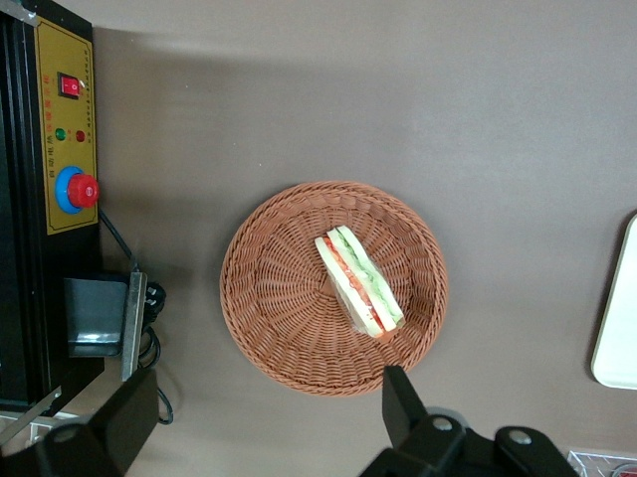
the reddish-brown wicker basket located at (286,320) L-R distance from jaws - 35 millimeters to the left.
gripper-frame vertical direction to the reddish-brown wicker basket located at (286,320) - Down.
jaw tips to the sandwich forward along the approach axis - 278 millimeters.
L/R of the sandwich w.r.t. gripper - Right.
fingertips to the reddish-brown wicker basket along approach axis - 369 millimeters.
